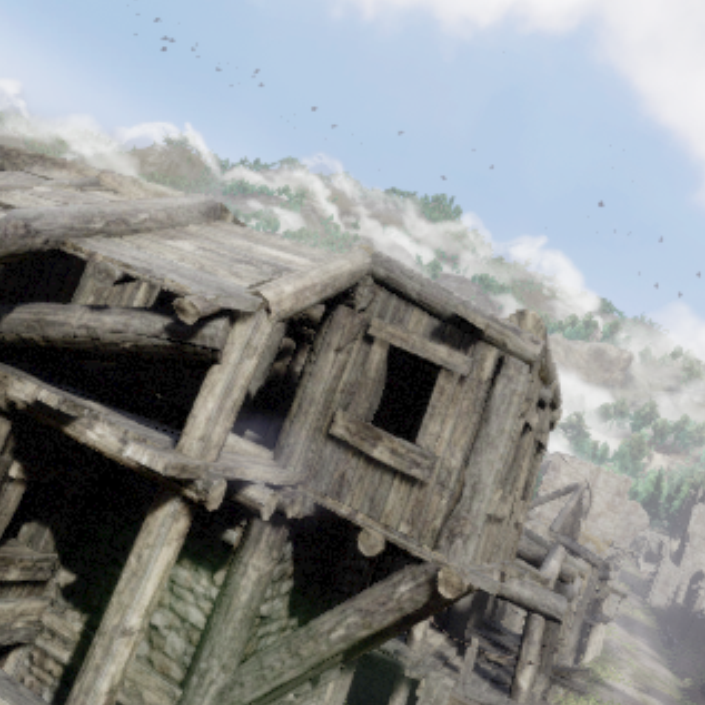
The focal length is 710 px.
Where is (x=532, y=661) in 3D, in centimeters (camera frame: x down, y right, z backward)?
(661, 379, -1573)

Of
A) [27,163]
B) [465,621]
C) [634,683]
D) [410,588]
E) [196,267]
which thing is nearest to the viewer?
[196,267]

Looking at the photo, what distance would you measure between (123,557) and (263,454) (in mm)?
2293

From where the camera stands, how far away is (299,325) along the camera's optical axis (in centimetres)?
1307

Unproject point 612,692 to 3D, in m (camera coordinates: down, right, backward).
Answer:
(15.57, 11.77, -34.01)

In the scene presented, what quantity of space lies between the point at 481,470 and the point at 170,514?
3.47m

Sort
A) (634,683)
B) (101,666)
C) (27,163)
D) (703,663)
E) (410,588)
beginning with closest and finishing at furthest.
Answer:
(101,666), (410,588), (27,163), (634,683), (703,663)

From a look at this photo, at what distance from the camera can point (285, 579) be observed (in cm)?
945

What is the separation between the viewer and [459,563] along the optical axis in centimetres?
789

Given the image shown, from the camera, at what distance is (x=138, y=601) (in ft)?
21.1

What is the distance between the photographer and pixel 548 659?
1769 cm

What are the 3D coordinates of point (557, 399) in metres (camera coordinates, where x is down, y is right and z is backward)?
(0.74, 3.20, -11.60)

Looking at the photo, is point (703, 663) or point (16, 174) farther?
point (703, 663)

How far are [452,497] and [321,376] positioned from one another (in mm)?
2077

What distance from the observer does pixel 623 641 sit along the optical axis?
2108 inches

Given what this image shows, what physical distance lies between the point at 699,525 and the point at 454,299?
276 feet

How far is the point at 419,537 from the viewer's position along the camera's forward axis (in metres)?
8.17

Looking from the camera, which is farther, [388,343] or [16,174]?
[16,174]

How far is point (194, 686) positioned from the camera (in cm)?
822

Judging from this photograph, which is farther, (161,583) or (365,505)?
(365,505)

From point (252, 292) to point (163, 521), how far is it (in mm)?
2315

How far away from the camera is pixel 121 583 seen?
6.47 metres

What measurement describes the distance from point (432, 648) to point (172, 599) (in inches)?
394
